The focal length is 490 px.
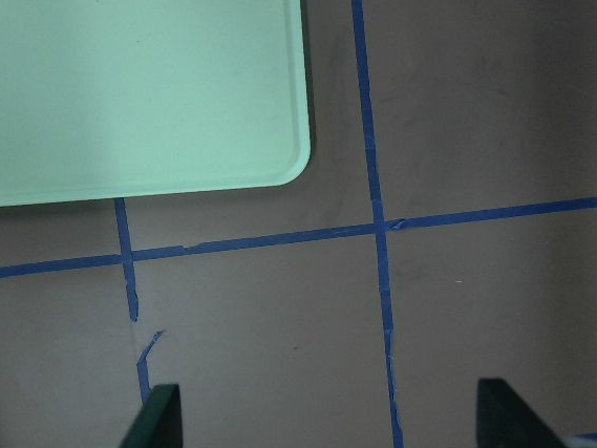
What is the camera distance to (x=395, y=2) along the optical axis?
1.481ft

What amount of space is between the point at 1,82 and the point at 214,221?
23.4 cm

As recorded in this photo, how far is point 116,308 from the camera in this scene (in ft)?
1.552

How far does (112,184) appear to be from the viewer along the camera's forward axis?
0.457 m

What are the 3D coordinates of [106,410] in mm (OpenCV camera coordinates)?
(-192, 187, 484)

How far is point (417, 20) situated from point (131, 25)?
264 millimetres

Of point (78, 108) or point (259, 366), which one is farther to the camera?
point (259, 366)

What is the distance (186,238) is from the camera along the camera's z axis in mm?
468

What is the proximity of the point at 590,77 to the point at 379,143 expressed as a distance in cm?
21.1

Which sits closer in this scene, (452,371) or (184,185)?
(184,185)

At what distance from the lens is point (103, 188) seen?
45.7cm

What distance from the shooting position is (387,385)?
0.495 metres

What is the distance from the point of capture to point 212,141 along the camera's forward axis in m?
0.457

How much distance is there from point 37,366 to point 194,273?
0.182 meters

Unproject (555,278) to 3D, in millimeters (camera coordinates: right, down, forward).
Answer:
(256, 54, 490)

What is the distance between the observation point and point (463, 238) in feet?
1.578

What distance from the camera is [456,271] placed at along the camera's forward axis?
484 mm

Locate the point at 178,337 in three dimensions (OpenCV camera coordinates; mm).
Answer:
(-118, 112, 479)

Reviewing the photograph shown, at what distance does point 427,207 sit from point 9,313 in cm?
41.9

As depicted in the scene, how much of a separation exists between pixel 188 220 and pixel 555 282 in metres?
0.368
